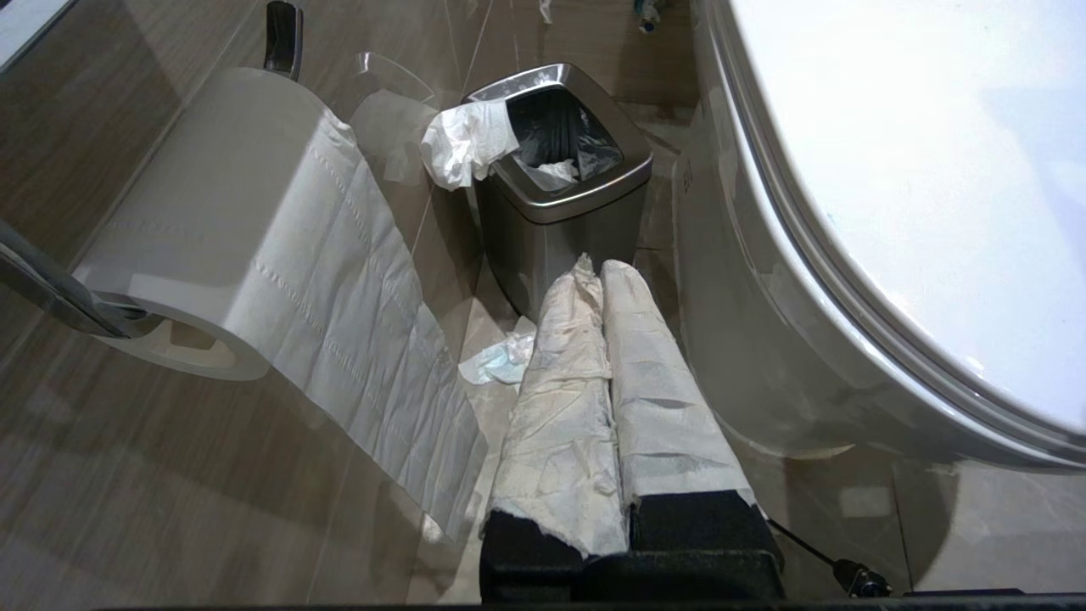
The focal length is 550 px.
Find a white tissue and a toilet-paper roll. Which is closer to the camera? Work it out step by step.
White tissue: pixel (469, 138), depth ≈ 63.3 cm
Toilet-paper roll: pixel (250, 244), depth ≈ 18.1 cm
Depths: 18.1 < 63.3
Answer: toilet-paper roll
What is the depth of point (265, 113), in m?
0.20
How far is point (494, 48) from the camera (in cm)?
90.3
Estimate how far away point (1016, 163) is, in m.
0.39
